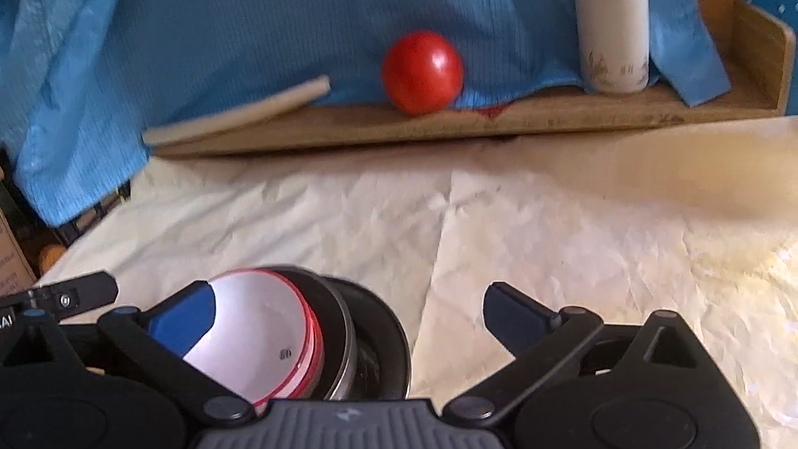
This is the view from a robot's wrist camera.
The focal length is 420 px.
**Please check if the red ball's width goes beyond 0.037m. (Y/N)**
Y.

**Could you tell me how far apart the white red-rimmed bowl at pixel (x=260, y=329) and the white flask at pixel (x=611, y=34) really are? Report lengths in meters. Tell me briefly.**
roughly 0.334m

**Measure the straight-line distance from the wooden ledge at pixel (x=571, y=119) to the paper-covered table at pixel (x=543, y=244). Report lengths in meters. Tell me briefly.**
It's about 0.104m.

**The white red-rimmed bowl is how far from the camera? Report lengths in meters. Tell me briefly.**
Its depth is about 0.214m.

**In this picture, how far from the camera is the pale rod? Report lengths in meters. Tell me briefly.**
Its depth is about 0.438m.

